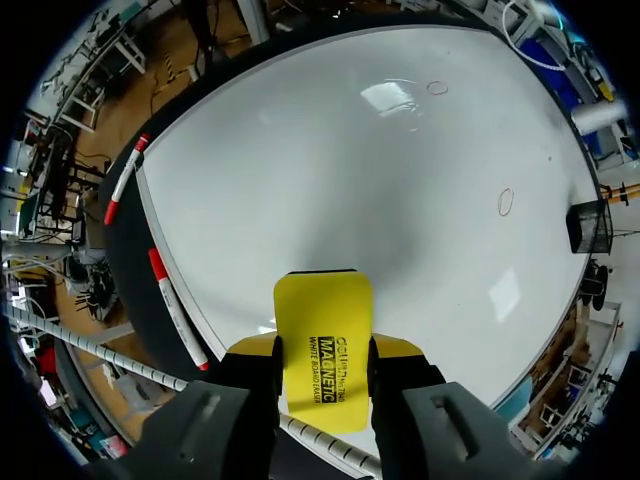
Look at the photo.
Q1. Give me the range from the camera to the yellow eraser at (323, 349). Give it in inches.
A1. 3.5 inches

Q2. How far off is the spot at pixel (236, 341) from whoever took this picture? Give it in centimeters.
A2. 17.6 centimeters

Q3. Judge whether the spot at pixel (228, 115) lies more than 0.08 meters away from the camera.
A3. yes

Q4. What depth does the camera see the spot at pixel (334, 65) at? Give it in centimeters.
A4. 18.6 centimeters

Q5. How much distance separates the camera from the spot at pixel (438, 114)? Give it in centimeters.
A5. 18.2 centimeters

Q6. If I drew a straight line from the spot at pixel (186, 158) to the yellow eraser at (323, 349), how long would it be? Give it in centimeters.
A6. 23.2 centimeters

